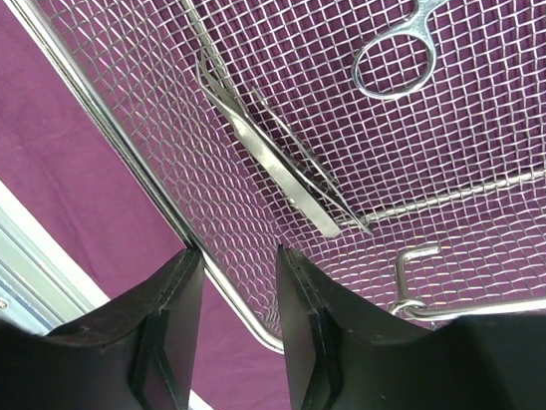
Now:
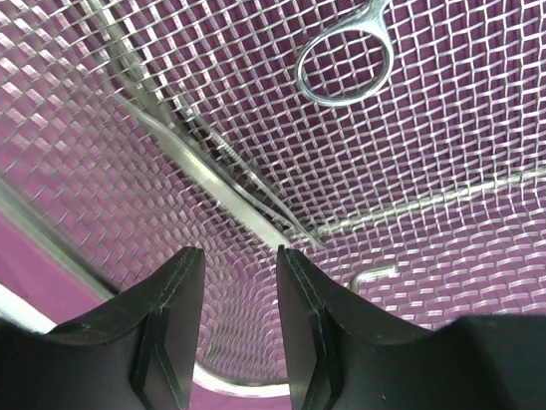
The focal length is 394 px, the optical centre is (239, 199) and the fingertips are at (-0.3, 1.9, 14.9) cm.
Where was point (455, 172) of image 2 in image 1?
[494, 162]
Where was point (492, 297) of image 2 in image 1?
[530, 275]
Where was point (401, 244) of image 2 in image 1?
[443, 231]
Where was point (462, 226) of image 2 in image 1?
[501, 215]
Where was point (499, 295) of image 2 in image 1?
[537, 273]
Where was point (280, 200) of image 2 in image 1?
[334, 186]
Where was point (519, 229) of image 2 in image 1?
out of view
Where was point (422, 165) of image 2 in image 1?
[463, 156]
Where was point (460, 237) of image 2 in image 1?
[499, 225]
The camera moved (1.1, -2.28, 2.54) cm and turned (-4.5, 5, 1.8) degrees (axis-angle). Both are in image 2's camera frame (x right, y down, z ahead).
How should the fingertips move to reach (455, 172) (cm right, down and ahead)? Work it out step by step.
Same point in image 1: (494, 162)
Lens distortion: small
With the camera's turn undone = (494, 162) rotated by (4.5, -5, -1.8) degrees = (448, 126)
Parallax in y = 126 − 172 = -46 px
Pixels from centre = 126 − 199 = -73 px
Depth = (focal length × move down − pixels from centre × move ahead) / parallax = (394 × (-2.28) − (-73) × 2.54) / (-46) = (-898.32 − (-185.42)) / (-46) = -712.9 / (-46) = 15.5 cm
Right of the camera = (x − centre x) × depth / focal length = (455 − 239) × 15.5 / 394 = 8.5 cm
Down from the camera = (y − centre y) × depth / focal length = (172 − 199) × 15.5 / 394 = -1.1 cm
From the fingertips = (right, down, depth) − fingertips = (8.5, -1.1, 15.5) − (-0.3, 1.9, 14.9) = (8.8, -3.0, 0.6) cm
Between the fingers? no
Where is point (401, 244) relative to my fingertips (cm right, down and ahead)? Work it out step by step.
Same point in image 1: (443, 231)
Lens distortion: small
With the camera's turn undone = (443, 231) rotated by (4.5, -5, -1.8) degrees = (401, 194)
Parallax in y = 194 − 244 = -50 px
Pixels from centre = 194 − 199 = -5 px
Depth = (focal length × move down − pixels from centre × move ahead) / parallax = (394 × (-2.28) − (-5) × 2.54) / (-50) = (-898.32 − (-12.7)) / (-50) = -885.62 / (-50) = 17.7 cm
Right of the camera = (x − centre x) × depth / focal length = (401 − 239) × 17.7 / 394 = 7.3 cm
Down from the camera = (y − centre y) × depth / focal length = (244 − 199) × 17.7 / 394 = 2.0 cm
From the fingertips = (right, down, depth) − fingertips = (7.3, 2.0, 17.7) − (-0.3, 1.9, 14.9) = (7.6, 0.1, 2.8) cm
Between the fingers? no
